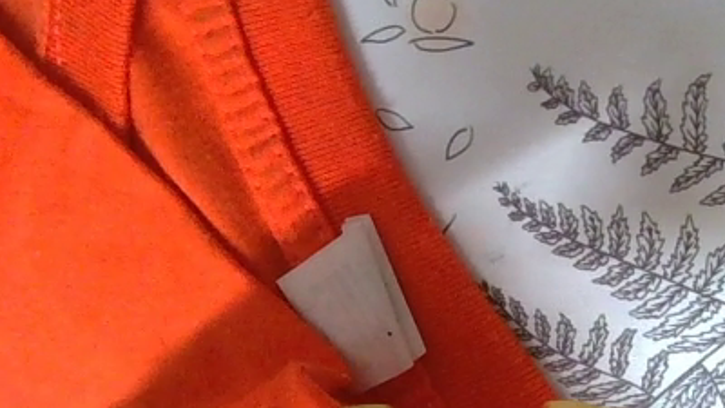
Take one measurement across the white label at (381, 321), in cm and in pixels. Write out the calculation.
Physical size: about 2.5 cm
Edges: (321, 249), (416, 362)
Size in pixels = sqrt((416 - 321)^2 + (362 - 249)^2) = 148 px
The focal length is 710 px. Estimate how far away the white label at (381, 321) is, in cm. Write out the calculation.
Distance from the camera = focal length * physical size / size in pixels = 710 * 2.5 / 148 = 12.0 cm
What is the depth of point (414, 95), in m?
0.118
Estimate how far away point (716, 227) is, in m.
0.107
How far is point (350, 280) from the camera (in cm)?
12.1
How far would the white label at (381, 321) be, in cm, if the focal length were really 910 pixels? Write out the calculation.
Distance from the camera = focal length * physical size / size in pixels = 910 * 2.5 / 148 = 15.4 cm
